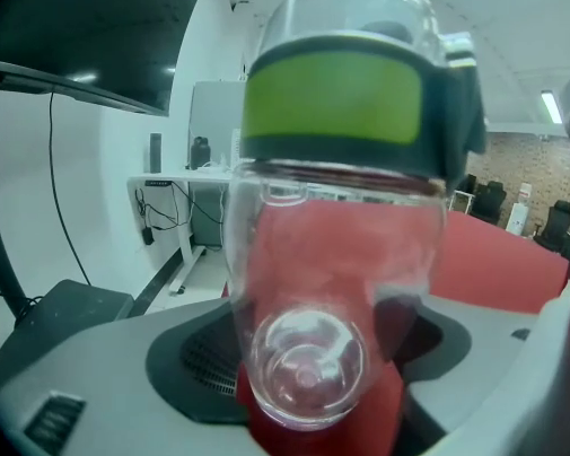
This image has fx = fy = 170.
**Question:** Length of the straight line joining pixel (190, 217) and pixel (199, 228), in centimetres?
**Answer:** roughly 13.3 centimetres

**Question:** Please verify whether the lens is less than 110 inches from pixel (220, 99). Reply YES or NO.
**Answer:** YES

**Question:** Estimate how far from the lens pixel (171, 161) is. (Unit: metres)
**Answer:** roughly 1.123 metres

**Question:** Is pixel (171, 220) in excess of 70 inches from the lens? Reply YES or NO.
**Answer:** NO

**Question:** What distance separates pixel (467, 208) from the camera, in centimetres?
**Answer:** roughly 276.4 centimetres

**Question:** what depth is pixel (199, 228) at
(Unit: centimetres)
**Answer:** roughly 155.8 centimetres

